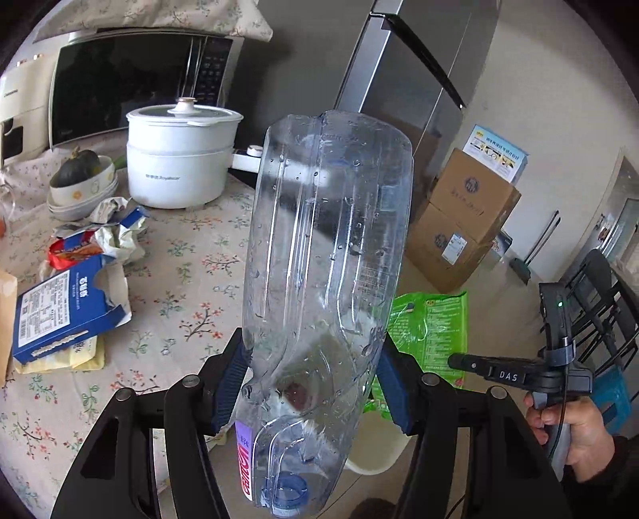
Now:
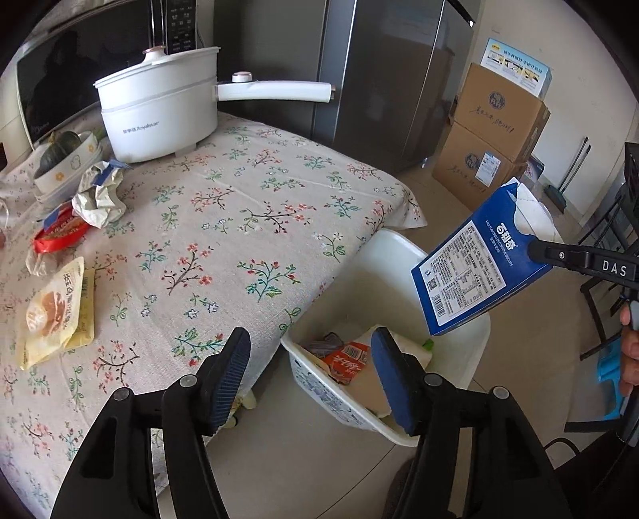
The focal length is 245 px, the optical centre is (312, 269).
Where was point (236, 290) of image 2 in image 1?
hidden
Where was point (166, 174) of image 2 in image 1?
[178, 227]
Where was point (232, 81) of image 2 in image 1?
[246, 153]
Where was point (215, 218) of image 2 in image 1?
[224, 283]
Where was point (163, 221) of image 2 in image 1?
[178, 275]
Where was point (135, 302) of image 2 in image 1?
[155, 341]
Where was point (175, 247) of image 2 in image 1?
[190, 301]
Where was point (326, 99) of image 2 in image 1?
[326, 185]
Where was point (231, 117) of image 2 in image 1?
[235, 180]
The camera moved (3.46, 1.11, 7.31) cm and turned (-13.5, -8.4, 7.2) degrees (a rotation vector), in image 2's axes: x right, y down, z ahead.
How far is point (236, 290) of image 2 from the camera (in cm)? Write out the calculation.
Match in image 1: hidden, so can't triangulate
Depth by eye ≈ 20.3 cm
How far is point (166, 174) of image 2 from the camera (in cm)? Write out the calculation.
Match in image 1: (178, 227)
Lens distortion: too large to triangulate
Depth by eye ≈ 30.4 cm
